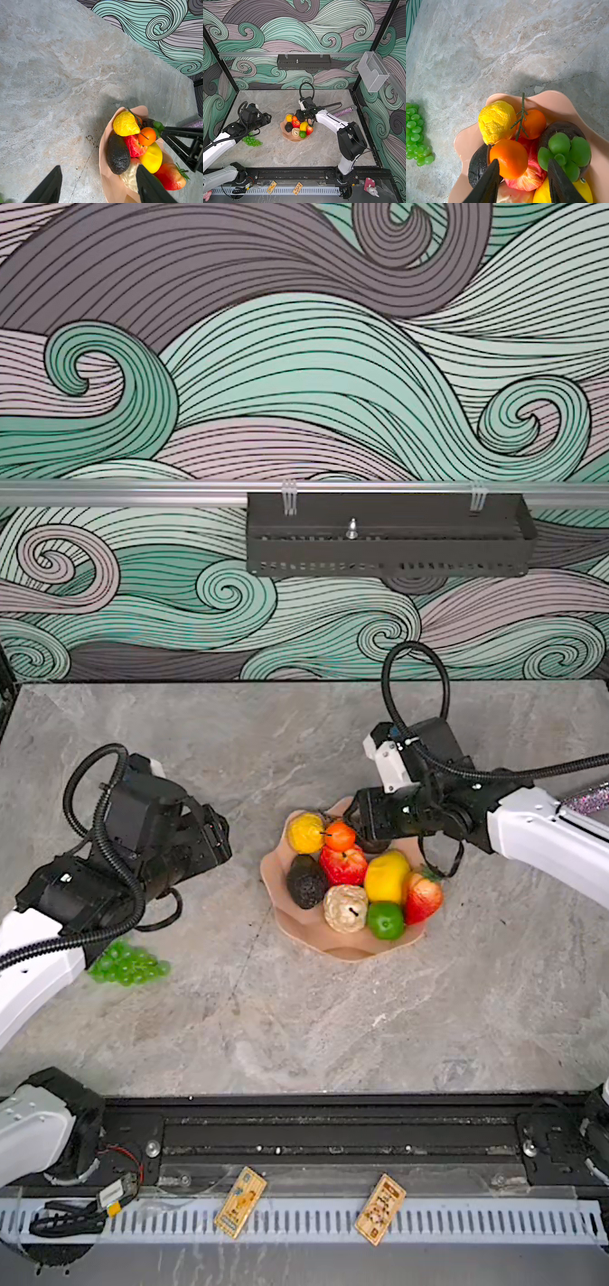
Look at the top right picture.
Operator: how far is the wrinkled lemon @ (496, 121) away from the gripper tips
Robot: 2.6 inches.
